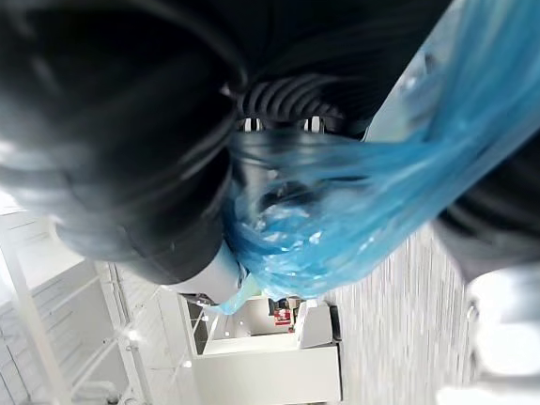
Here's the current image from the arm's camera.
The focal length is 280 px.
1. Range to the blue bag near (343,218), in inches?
Depth: 3.5 inches.
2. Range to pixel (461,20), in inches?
Depth: 2.5 inches.
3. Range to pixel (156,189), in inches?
Depth: 2.0 inches.
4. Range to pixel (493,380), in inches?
Depth: 3.5 inches.
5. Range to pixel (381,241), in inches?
Depth: 3.6 inches.
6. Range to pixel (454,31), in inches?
Depth: 3.5 inches.
